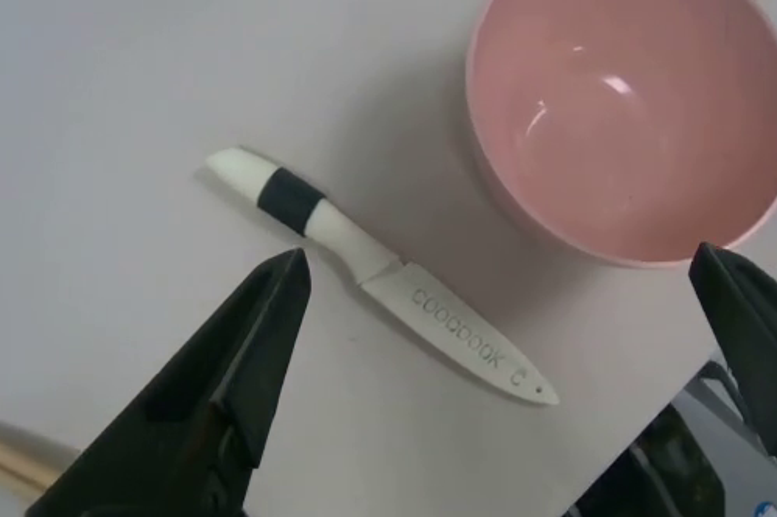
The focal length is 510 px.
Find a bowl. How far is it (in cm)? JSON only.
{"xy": [631, 125], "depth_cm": 27.8}
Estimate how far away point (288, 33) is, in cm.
27.4
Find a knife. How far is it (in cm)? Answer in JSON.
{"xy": [391, 281], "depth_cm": 24.9}
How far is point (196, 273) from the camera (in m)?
0.247
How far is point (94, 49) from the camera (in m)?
0.258
